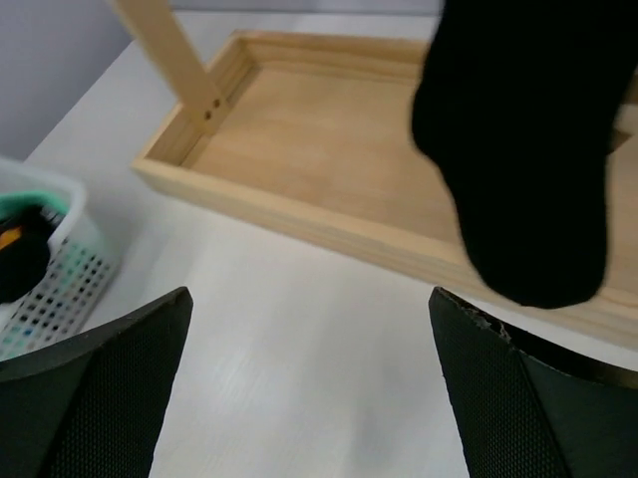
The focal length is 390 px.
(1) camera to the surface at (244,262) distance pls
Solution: 15.4 inches
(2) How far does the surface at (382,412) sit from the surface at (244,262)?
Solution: 7.5 inches
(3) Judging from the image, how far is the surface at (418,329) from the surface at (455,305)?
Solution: 7.7 inches
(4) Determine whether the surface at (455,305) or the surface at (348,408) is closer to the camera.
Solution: the surface at (455,305)
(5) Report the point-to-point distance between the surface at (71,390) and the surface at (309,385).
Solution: 10.0 inches
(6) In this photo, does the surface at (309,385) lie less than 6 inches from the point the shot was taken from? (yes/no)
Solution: no
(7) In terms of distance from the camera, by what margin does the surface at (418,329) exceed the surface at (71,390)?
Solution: 9.2 inches
